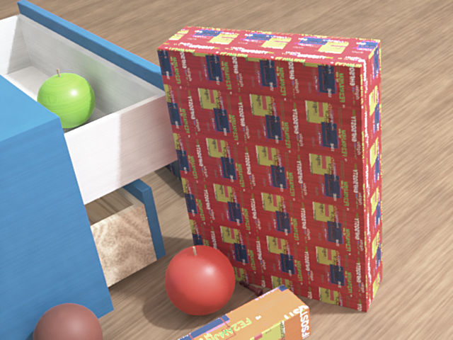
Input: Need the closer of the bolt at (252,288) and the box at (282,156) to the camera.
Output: box
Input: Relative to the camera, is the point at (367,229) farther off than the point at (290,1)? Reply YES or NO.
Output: NO.
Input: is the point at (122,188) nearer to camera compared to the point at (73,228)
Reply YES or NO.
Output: NO.
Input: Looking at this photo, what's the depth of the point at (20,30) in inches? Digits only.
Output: 39.9
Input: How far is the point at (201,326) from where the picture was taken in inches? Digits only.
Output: 28.7
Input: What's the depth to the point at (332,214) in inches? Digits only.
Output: 26.2
